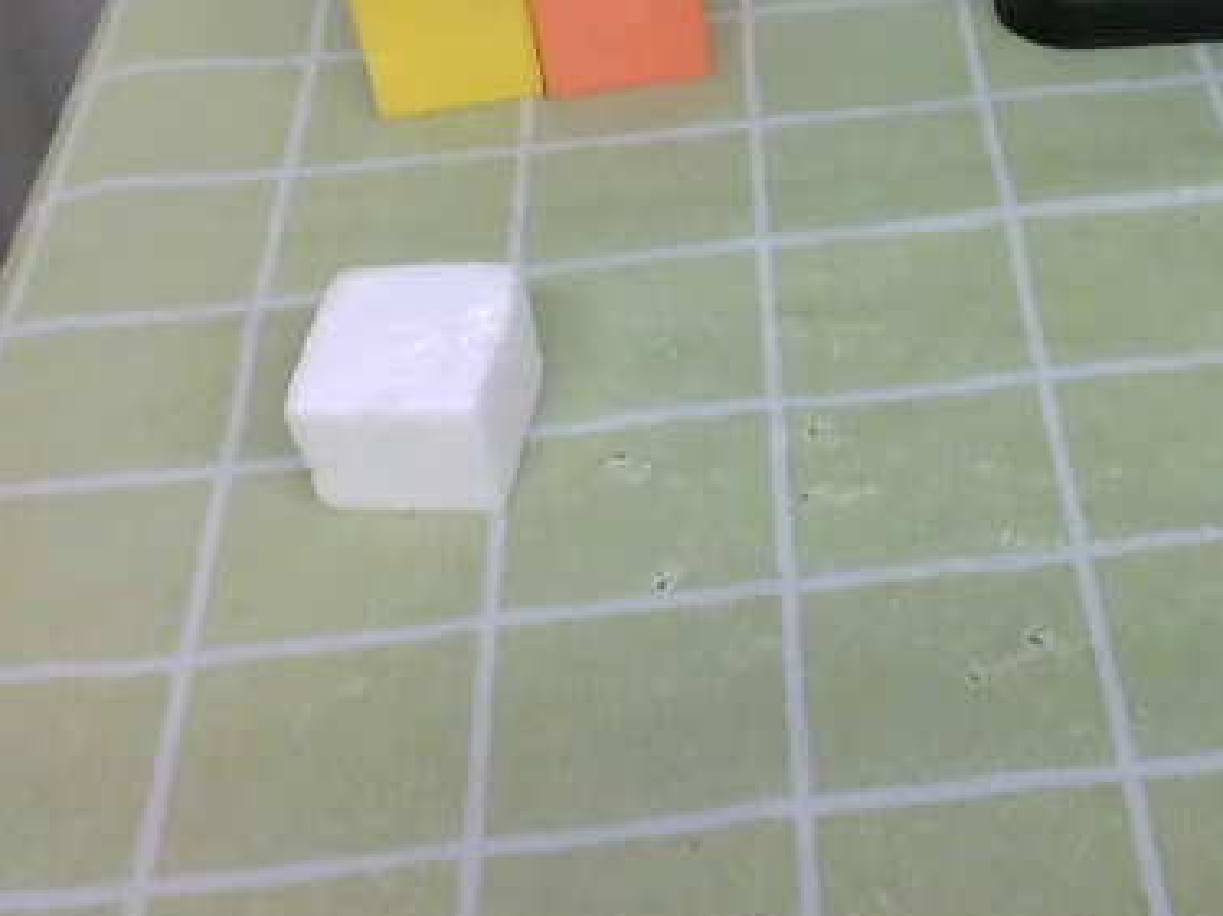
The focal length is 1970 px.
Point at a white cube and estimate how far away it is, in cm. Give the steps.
Position in the image: (416, 387)
Endpoints: (289, 387), (541, 387)
Size in pixels = 541 - 289 = 252 px
Real size ~ 4.5 cm
Distance = focal length * real size / size in pixels = 1970 * 4.5 / 252 = 35.2 cm
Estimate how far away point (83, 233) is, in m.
0.421
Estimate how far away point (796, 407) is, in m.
0.366
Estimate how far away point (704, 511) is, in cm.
34.8
